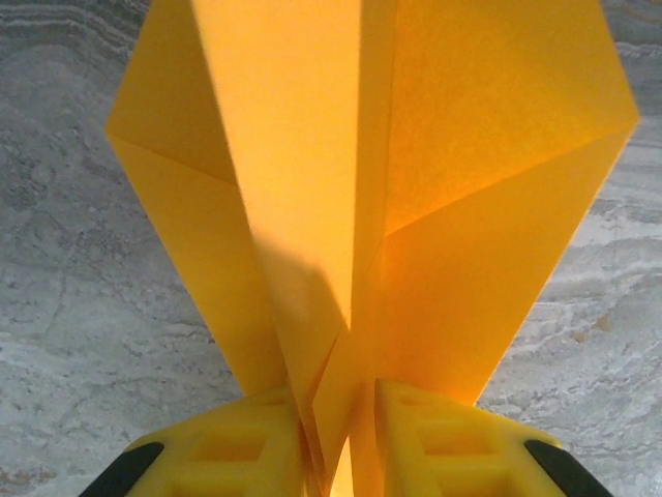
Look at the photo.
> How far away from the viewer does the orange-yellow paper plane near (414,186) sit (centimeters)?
about 9.3 cm
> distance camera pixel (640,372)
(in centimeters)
about 11.4 cm
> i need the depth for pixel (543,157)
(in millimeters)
about 89 mm
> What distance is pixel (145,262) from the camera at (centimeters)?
about 9.0 cm
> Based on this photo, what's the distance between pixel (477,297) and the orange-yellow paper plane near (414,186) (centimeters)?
about 2.9 cm
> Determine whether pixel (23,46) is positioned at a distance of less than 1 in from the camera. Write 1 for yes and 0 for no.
0
